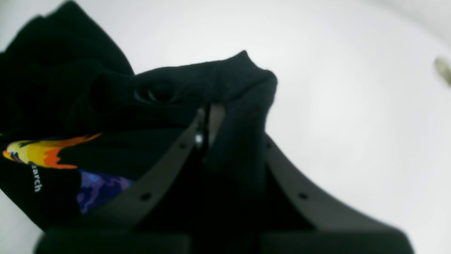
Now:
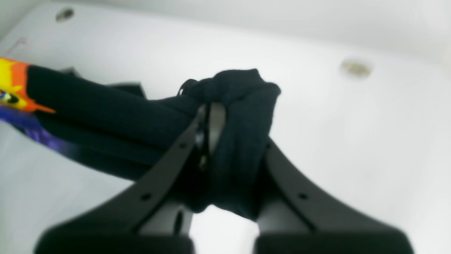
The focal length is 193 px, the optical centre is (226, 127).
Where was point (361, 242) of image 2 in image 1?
on the gripper
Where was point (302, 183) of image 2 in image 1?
on the gripper
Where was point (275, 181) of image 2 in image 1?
on the gripper
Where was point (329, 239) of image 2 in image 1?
on the gripper
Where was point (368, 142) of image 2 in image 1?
out of view
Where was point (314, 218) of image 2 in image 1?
on the gripper
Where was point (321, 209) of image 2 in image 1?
on the gripper
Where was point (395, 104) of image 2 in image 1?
out of view
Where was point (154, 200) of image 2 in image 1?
on the gripper
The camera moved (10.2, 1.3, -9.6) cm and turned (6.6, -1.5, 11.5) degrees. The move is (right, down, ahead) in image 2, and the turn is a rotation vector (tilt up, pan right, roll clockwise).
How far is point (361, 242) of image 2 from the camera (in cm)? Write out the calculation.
In image 1: it moves with the camera, so can't triangulate
Depth ≈ 3.9 cm
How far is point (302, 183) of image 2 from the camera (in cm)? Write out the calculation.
In image 1: it moves with the camera, so can't triangulate
Depth ≈ 6.9 cm
